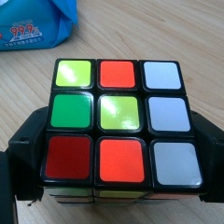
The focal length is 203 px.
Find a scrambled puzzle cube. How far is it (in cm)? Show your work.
Position in the image: (119, 124)
Edges: (47, 130), (193, 133)
Size in the image = √((193 − 47)² + (133 − 130)²) = 146 px
Real size ≈ 4.8 cm
Distance from the camera = focal length × real size ÷ size in the image = 203 × 4.8 ÷ 146 = 6.7 cm
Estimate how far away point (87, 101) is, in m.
0.071
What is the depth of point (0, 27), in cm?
18.1
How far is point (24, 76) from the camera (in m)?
0.190
